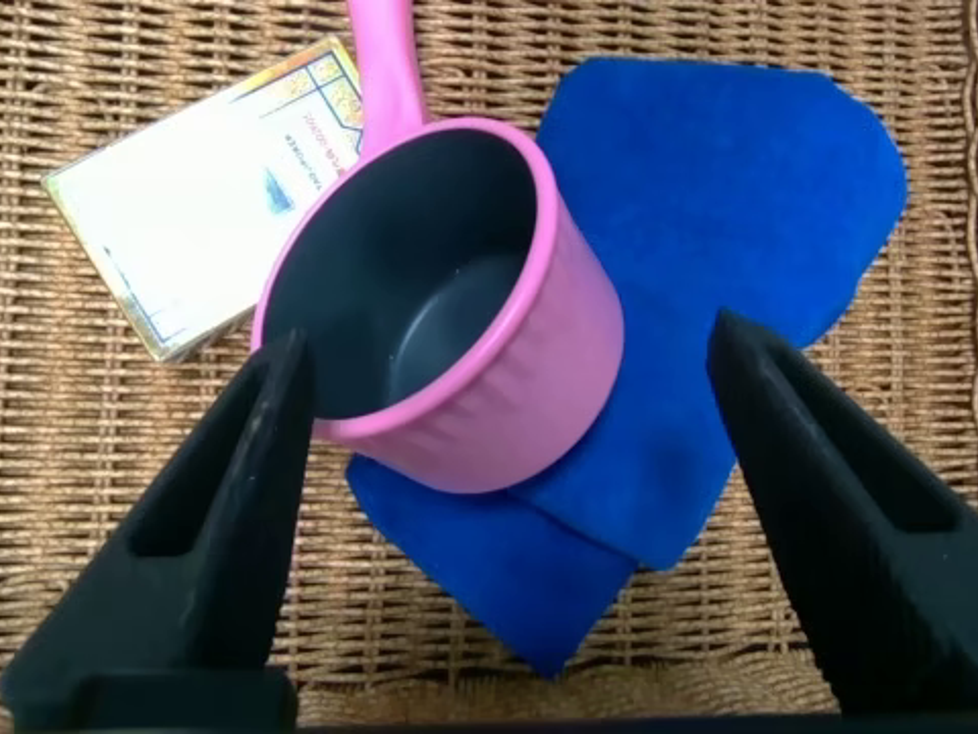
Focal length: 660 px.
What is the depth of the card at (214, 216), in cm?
19.4
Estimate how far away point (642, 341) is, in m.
0.186
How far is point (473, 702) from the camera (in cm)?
20.7
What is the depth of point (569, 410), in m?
0.154
